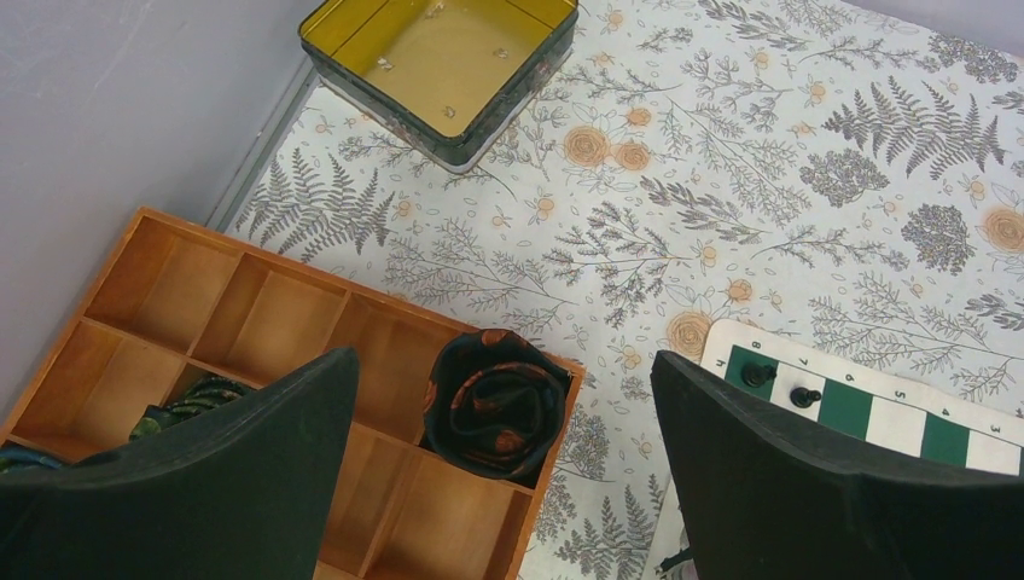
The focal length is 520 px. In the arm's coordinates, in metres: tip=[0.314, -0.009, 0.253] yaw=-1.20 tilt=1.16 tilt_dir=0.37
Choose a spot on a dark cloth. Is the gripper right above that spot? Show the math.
Dark cloth: pixel (495, 387)
Spot straight below the gripper: (507, 410)
Error right in the picture ~ -0.008 m
Error up in the picture ~ 0.014 m
Picture right, in the arm's axes = (cos(yaw), sin(yaw)) = (cos(-1.20), sin(-1.20)) = (0.362, -0.932)
Picture up, in the arm's axes = (-sin(yaw), cos(yaw)) = (0.932, 0.362)
Move = error right * picture right + error up * picture up = -0.008 * (0.362, -0.932) + 0.014 * (0.932, 0.362) = (0.010, 0.013) m
Goal = tip + move = (0.314, -0.009) + (0.010, 0.013) = (0.324, 0.004) m
Distance to move = sqrt(0.010**2 + 0.013**2) = 0.016 m
Lined up (within 0.02 m)? 0.016 < 0.02, so yes
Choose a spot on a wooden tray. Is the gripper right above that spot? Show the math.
Wooden tray: pixel (225, 323)
Spot straight below the gripper: (507, 410)
Error right in the picture ~ -0.206 m
Error up in the picture ~ 0.062 m
Picture right, in the arm's axes = (cos(yaw), sin(yaw)) = (cos(-1.20), sin(-1.20)) = (0.362, -0.932)
Picture up, in the arm's axes = (-sin(yaw), cos(yaw)) = (0.932, 0.362)
Move = error right * picture right + error up * picture up = -0.206 * (0.362, -0.932) + 0.062 * (0.932, 0.362) = (-0.017, 0.214) m
Goal = tip + move = (0.314, -0.009) + (-0.017, 0.214) = (0.297, 0.205) m
Distance to move = sqrt((-0.017)**2 + 0.214**2) = 0.215 m
Lined up (within 0.02 m)? 0.215 >= 0.02, so no
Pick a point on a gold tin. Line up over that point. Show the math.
Gold tin: pixel (438, 65)
Spot straight below the gripper: (507, 410)
Error right in the picture ~ -0.064 m
Error up in the picture ~ 0.306 m
Picture right, in the arm's axes = (cos(yaw), sin(yaw)) = (cos(-1.20), sin(-1.20)) = (0.362, -0.932)
Picture up, in the arm's axes = (-sin(yaw), cos(yaw)) = (0.932, 0.362)
Move = error right * picture right + error up * picture up = -0.064 * (0.362, -0.932) + 0.306 * (0.932, 0.362) = (0.262, 0.170) m
Goal = tip + move = (0.314, -0.009) + (0.262, 0.170) = (0.576, 0.161) m
Distance to move = sqrt(0.262**2 + 0.170**2) = 0.312 m
Lined up before moving (within 0.02 m)? 0.312 >= 0.02, so no
